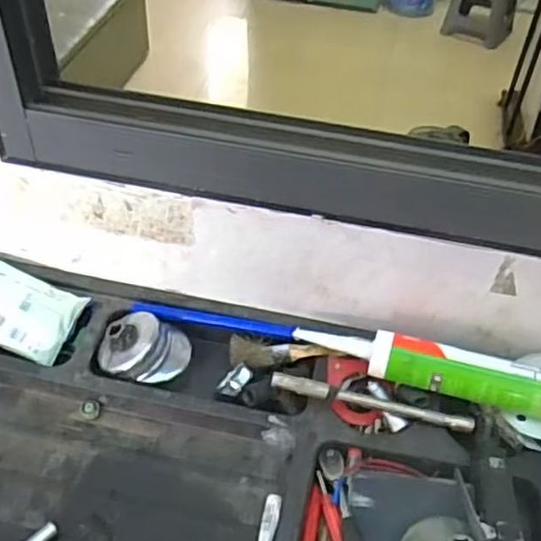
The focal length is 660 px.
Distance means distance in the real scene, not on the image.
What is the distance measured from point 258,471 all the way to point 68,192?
0.340 meters

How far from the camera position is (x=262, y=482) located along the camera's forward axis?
0.628m

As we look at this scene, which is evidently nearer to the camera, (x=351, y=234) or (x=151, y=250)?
(x=351, y=234)

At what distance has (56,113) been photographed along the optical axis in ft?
2.083

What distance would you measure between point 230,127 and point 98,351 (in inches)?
10.68

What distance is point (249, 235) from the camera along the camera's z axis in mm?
669

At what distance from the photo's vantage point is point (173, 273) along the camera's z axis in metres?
0.725

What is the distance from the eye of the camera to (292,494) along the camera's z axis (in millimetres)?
599

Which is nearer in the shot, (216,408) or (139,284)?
(216,408)

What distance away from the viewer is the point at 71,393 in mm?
677

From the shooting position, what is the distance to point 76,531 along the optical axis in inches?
23.08

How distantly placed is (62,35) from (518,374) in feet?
7.843

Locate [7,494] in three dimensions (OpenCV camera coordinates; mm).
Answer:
(-246, 210, 608)

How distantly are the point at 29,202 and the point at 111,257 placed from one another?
0.101 meters

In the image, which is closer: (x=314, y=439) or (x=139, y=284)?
(x=314, y=439)

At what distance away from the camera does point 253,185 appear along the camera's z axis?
24.86 inches

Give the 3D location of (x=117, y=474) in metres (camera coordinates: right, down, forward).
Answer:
(-0.149, 0.198, 0.632)

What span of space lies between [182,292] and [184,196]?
0.419 ft

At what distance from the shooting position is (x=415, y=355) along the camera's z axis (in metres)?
0.638

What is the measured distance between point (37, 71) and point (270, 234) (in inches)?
10.69

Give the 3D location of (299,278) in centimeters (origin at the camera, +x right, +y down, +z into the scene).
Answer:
(3.0, 0.9, 69.0)
